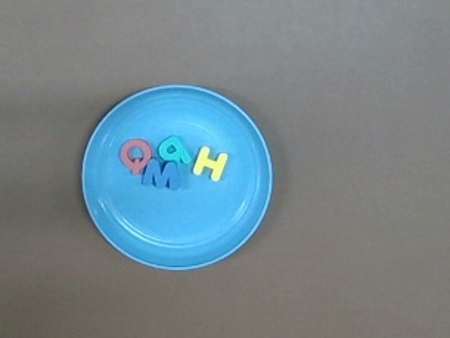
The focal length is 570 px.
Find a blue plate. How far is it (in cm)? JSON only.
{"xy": [189, 226], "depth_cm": 62.2}
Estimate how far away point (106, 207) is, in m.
0.611
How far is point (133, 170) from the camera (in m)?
0.604
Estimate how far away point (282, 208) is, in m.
0.626
